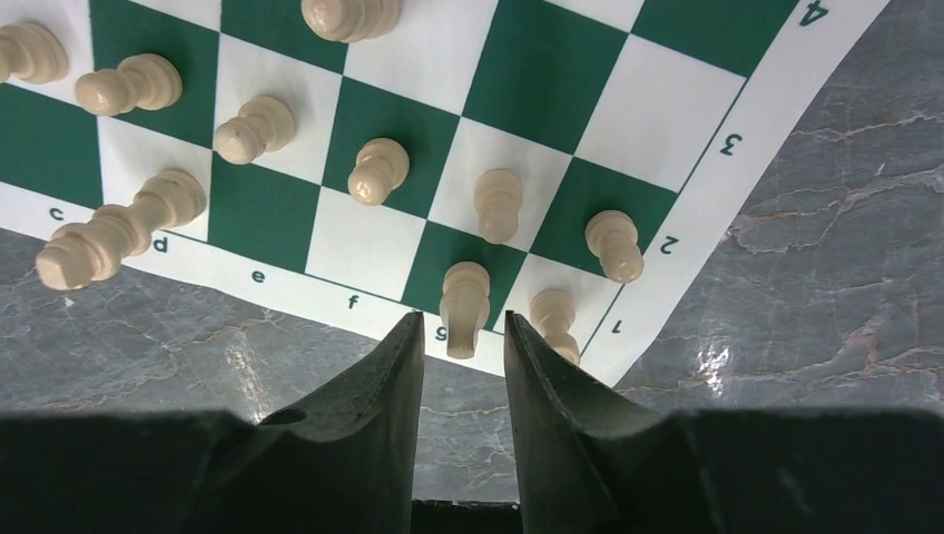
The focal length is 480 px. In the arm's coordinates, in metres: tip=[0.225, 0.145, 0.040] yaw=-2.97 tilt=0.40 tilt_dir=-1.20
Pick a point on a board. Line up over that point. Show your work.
Board: at (630, 100)
Spot straight below the gripper: (463, 324)
Error right in the image ≈ 0.047 m
Error up in the image ≈ 0.063 m
Image right, in the arm's axes = (cos(yaw), sin(yaw)) = (cos(-2.97), sin(-2.97)) = (-0.985, -0.171)
Image up, in the arm's axes = (-sin(yaw), cos(yaw)) = (0.171, -0.985)
Move = error right × image right + error up × image up = 0.047 × (-0.985, -0.171) + 0.063 × (0.171, -0.985) = (-0.036, -0.070) m
New position = tip + move = (0.225, 0.145) + (-0.036, -0.070) = (0.189, 0.075) m
Length of the move = √((-0.036)² + (-0.070)²) = 0.079 m
Lined up before moving (within 0.02 m)? 0.079 ≥ 0.02, so no
